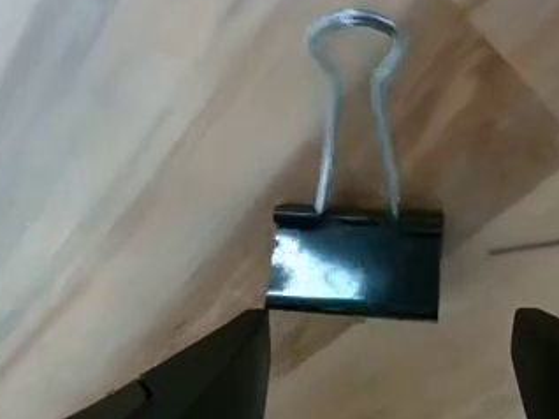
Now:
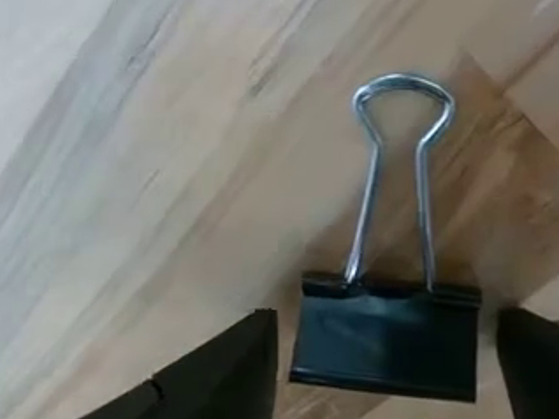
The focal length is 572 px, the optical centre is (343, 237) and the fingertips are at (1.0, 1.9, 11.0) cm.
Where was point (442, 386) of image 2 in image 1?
[409, 308]
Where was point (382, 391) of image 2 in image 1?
[353, 314]
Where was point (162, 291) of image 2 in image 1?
[145, 216]
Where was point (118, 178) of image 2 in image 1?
[99, 104]
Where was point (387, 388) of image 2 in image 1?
[358, 311]
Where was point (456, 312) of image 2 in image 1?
[420, 239]
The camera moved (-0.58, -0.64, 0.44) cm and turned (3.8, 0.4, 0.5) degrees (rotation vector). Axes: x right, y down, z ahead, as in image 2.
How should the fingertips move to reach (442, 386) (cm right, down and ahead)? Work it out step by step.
In image 1: (409, 308)
Lens distortion: small
With the camera's turn undone = (409, 308) rotated by (-3.8, -0.4, -0.5) degrees = (406, 346)
Disparity in y = 346 - 386 = -40 px
Pixels from centre = 346 - 237 = 109 px
Depth = (focal length * move down - pixels from centre * move ahead) / disparity = (572 * (-0.64) - 109 * 0.44) / (-40) = (-366.08 - 47.96) / (-40) = -414.04 / (-40) = 10.4 cm
Right of the camera = (x - centre x) * depth / focal length = (442 - 343) * 10.4 / 572 = 1.8 cm
Down from the camera = (y - centre y) * depth / focal length = (386 - 237) * 10.4 / 572 = 2.7 cm
From the fingertips = (right, down, depth) - fingertips = (1.8, 2.7, 10.4) - (1.0, 1.9, 11.0) = (0.8, 0.8, -0.6) cm
Between the fingers? yes
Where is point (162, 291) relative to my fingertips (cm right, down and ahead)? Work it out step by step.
In image 1: (145, 216)
Lens distortion: small
With the camera's turn undone = (145, 216) rotated by (-3.8, -0.4, -0.5) degrees = (141, 256)
Disparity in y = 256 - 291 = -35 px
Pixels from centre = 256 - 237 = 19 px
Depth = (focal length * move down - pixels from centre * move ahead) / disparity = (572 * (-0.64) - 19 * 0.44) / (-35) = (-366.08 - 8.36) / (-35) = -374.44 / (-35) = 10.7 cm
Right of the camera = (x - centre x) * depth / focal length = (162 - 343) * 10.7 / 572 = -3.4 cm
Down from the camera = (y - centre y) * depth / focal length = (291 - 237) * 10.7 / 572 = 1.0 cm
From the fingertips = (right, down, depth) - fingertips = (-3.4, 1.0, 10.7) - (1.0, 1.9, 11.0) = (-4.4, -0.9, -0.3) cm
Between the fingers? maybe
